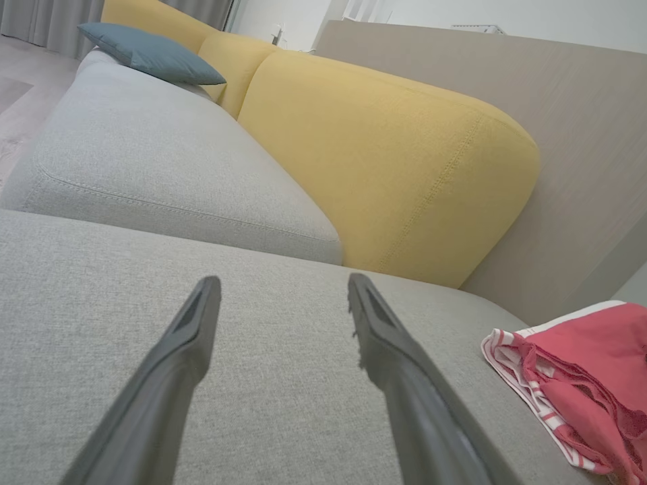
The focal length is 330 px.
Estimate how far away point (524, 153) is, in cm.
61.3
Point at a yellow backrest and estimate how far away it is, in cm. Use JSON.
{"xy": [389, 155], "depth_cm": 66.6}
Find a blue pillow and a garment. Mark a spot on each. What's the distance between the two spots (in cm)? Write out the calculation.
Blue pillow: at (147, 54), depth ≈ 128.5 cm
Garment: at (592, 383), depth ≈ 30.5 cm
Offset across the image ≈ 124.9 cm
Depth offset = 128.5 - 30.5 = 98.0 cm
Total distance = √(offset across the image² + depth offset²) = √(124.9² + 98.0²) = 158.8 cm
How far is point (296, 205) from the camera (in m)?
0.654
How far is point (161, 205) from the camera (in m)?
0.468
